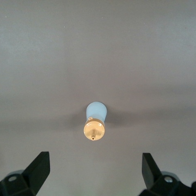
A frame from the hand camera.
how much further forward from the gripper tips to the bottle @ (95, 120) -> 9 inches
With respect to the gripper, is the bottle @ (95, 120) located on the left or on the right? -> left
